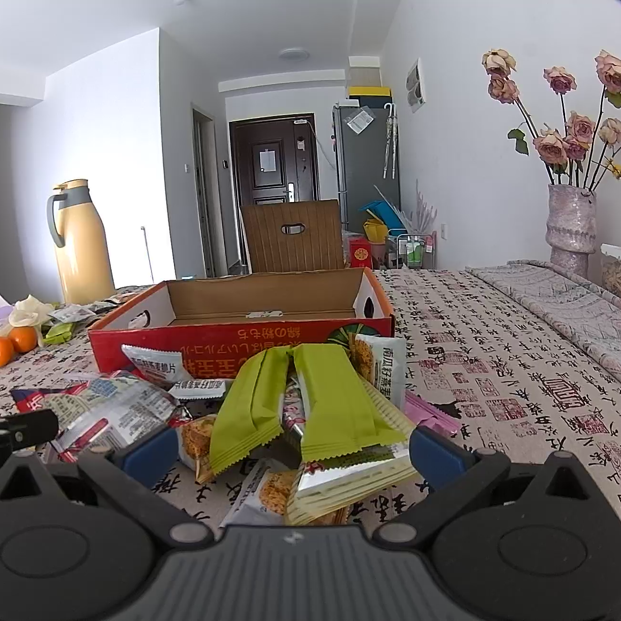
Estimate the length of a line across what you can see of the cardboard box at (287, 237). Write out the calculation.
Real span ≈ 38.1 cm
Endpoints: (244, 240), (341, 234)
Span in the image = √((341 - 244)² + (240 - 234)²) = 97 px
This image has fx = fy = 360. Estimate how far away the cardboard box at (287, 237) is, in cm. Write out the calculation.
Depth = focal length · real span / span in the image = 360 · 38.1 / 97 = 141.4 cm
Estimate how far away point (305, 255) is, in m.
1.363
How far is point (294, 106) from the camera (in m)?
4.065
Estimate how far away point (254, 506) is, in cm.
21.3
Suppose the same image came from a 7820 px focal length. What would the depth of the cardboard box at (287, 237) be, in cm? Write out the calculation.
Depth = focal length · real span / span in the image = 7820 · 38.1 / 97 = 3071.6 cm
